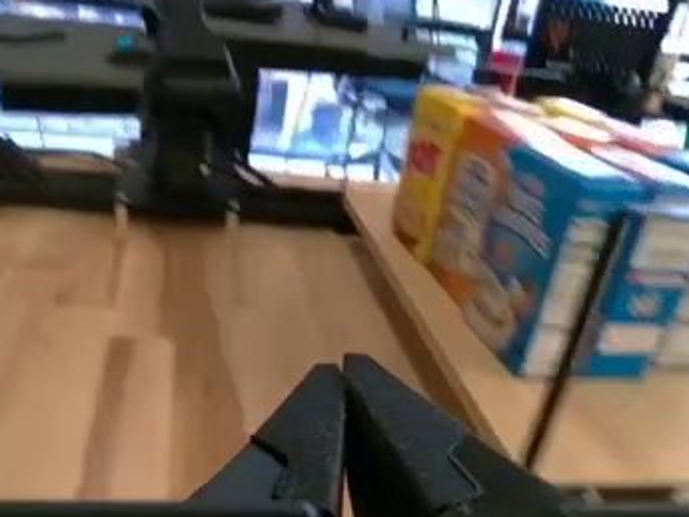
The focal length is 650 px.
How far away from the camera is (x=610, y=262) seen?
0.261m

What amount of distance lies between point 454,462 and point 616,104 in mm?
2597

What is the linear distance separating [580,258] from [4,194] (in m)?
0.508

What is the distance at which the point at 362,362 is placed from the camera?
99 millimetres

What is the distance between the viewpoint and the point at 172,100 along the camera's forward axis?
0.575m

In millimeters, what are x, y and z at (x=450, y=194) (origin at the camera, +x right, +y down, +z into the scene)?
(75, -46, 480)

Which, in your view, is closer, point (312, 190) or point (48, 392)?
point (48, 392)

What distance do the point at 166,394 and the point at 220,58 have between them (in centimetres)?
32.9

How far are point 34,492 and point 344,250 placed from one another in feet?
1.279

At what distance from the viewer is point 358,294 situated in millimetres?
556

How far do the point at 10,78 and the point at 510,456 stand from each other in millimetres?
815

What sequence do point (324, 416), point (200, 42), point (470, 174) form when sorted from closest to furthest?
1. point (324, 416)
2. point (470, 174)
3. point (200, 42)

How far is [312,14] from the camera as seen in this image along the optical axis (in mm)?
1115

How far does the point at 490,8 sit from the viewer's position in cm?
379.6

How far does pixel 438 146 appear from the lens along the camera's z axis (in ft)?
1.632

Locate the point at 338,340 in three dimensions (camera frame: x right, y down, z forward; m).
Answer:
(-0.006, 0.061, 0.481)

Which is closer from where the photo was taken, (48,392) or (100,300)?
(48,392)

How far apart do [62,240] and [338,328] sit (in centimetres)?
26.0

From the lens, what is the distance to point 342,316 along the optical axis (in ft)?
1.697

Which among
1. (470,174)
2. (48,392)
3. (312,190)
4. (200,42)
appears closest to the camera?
(48,392)

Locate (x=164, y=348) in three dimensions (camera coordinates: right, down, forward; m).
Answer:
(-0.123, 0.061, 0.431)

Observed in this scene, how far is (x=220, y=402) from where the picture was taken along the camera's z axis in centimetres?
38.8

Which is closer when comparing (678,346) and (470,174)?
(678,346)
